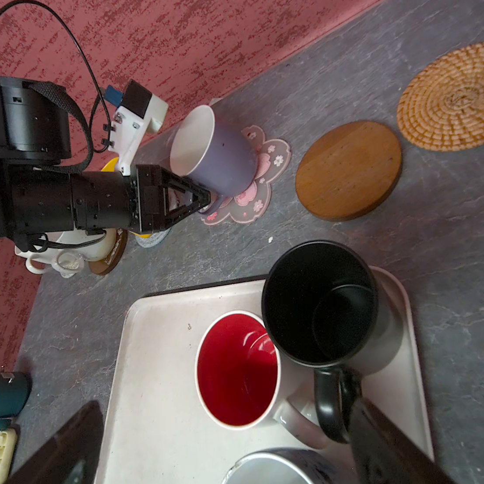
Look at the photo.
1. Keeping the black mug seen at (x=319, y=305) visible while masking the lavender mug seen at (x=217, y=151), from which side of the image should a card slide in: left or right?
left
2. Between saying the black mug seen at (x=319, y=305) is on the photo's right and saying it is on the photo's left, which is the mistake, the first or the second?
the second
